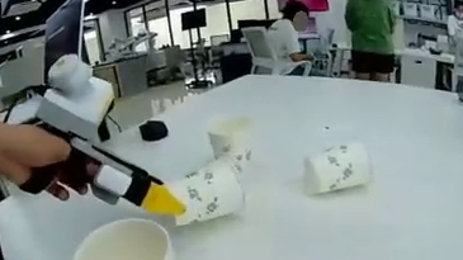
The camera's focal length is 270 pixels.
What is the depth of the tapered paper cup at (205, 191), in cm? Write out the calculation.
Actual size ≈ 6.0 cm
Endpoints: (199, 170), (213, 219)
Apparent size = √((213 - 199)² + (219 - 170)²) = 51 px
Distance = focal length · actual size / apparent size = 270 · 6.0 / 51 = 31.8 cm
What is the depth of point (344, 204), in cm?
32.1
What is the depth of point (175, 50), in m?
5.221
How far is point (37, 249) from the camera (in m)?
0.308
